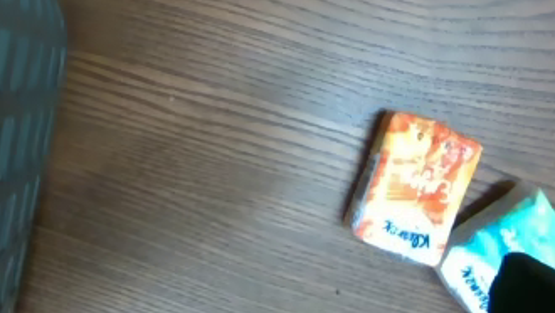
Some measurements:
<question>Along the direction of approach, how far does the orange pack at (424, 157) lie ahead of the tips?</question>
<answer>About 18.5 cm</answer>
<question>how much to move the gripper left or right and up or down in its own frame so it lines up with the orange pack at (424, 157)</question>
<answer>10.9 cm right / 9.9 cm down</answer>
